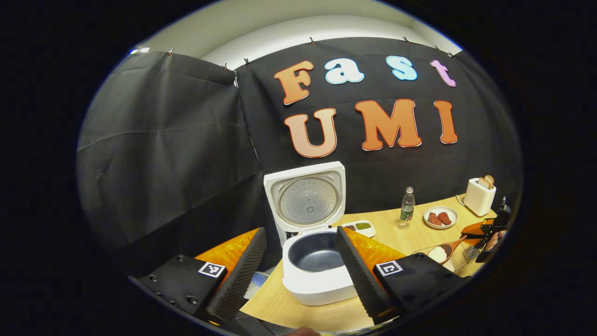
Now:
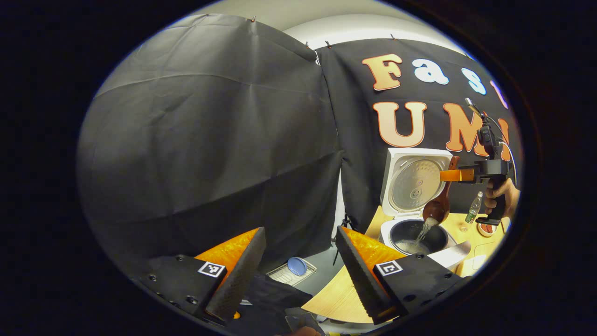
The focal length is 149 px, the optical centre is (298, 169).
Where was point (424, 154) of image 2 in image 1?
[302, 174]
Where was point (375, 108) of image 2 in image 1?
[286, 123]
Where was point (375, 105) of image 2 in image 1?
[286, 120]
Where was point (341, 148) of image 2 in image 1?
[262, 167]
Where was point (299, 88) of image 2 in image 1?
[207, 120]
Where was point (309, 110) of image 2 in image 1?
[219, 139]
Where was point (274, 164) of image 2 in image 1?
[188, 198]
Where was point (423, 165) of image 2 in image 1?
[305, 184]
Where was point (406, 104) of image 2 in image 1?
[315, 113]
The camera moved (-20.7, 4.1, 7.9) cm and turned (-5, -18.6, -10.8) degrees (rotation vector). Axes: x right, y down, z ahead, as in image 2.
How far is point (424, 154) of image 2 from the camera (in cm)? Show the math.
Same point in image 1: (302, 174)
Lens distortion: too large to triangulate
Depth by eye ≈ 29.5 cm
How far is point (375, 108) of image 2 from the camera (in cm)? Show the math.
Same point in image 1: (286, 123)
Lens distortion: too large to triangulate
Depth by eye ≈ 79.7 cm
